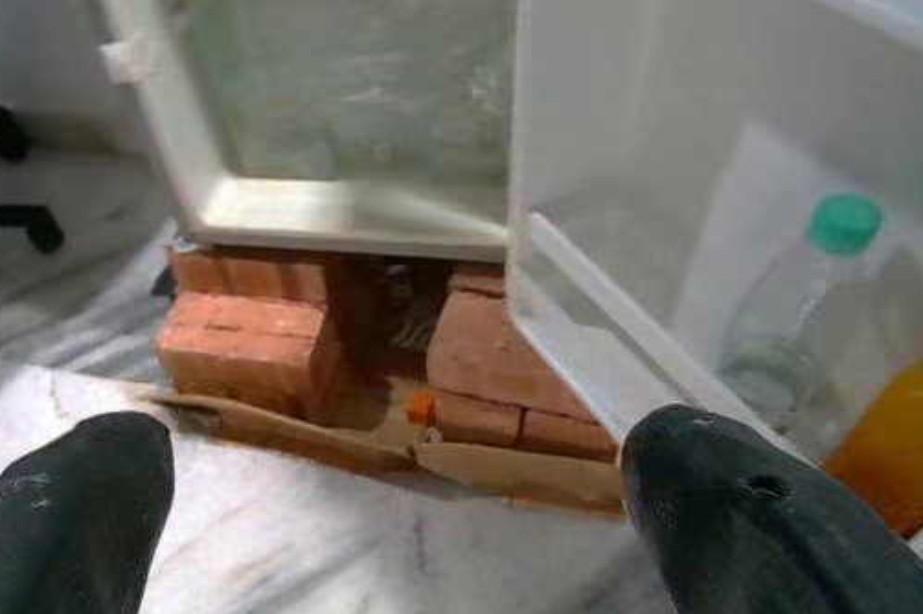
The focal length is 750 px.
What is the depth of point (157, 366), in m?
1.07
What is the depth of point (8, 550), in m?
0.06
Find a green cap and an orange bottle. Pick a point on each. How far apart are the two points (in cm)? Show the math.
Green cap: at (846, 219), depth ≈ 35.2 cm
Orange bottle: at (888, 458), depth ≈ 38.5 cm
Difference across the image ≈ 12.3 cm
Depth difference = 38.5 - 35.2 = 3.3 cm
Distance = √(difference across the image² + depth difference²) = √(12.3² + 3.3²) = 12.7 cm
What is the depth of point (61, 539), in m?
0.07
